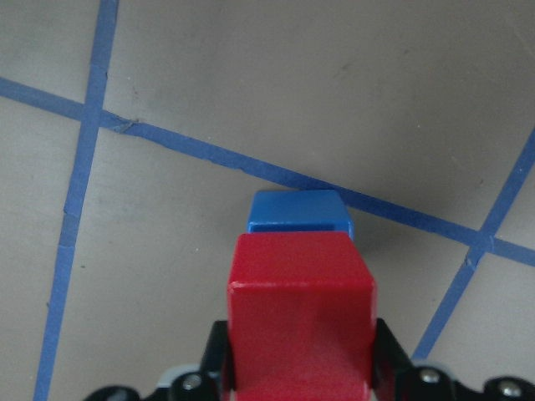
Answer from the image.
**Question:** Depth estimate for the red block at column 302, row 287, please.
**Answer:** 13.0 cm

